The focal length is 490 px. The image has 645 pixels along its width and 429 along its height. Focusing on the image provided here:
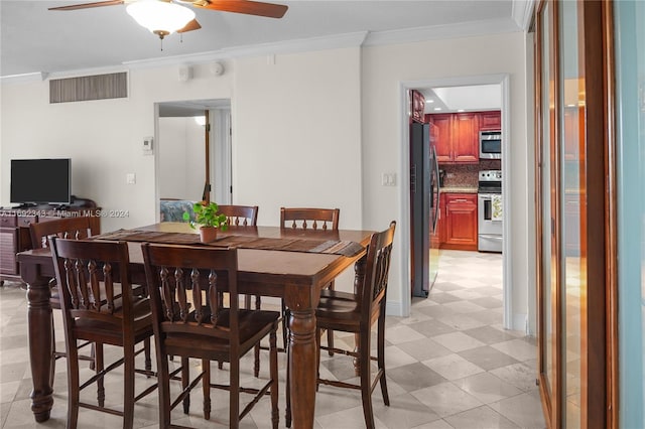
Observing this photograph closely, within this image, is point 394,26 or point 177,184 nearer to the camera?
point 394,26

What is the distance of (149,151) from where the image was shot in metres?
5.00

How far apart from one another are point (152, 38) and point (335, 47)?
155cm

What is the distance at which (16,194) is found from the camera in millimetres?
5297

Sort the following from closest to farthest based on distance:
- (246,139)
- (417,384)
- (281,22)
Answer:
(417,384) < (281,22) < (246,139)

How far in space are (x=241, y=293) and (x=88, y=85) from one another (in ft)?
14.0

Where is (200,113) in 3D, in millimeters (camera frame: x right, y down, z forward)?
(-1835, -1517, 7297)

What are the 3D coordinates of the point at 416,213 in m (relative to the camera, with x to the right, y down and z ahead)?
(0.89, 0.00, 4.60)

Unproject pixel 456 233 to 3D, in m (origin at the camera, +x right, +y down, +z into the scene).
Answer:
(2.04, 0.29, 7.45)

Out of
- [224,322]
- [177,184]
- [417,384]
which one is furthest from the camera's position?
[177,184]

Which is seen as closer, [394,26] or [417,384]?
[417,384]

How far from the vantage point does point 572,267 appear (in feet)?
4.73

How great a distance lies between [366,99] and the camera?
411 cm

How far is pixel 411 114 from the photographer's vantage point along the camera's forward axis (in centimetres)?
441

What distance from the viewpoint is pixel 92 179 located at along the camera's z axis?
5270 mm

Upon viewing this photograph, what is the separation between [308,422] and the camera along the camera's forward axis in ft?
6.35

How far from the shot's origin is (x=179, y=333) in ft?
6.51

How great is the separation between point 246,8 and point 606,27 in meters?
1.97

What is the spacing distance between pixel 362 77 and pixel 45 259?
2.81m

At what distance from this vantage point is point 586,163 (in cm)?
116

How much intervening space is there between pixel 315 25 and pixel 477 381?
2.79 meters

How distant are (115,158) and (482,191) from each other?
5.04 meters

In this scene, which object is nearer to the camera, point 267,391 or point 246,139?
point 267,391
